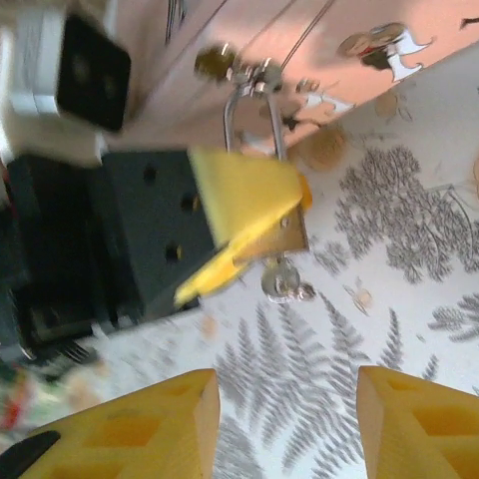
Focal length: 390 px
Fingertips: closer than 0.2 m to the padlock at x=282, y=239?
yes

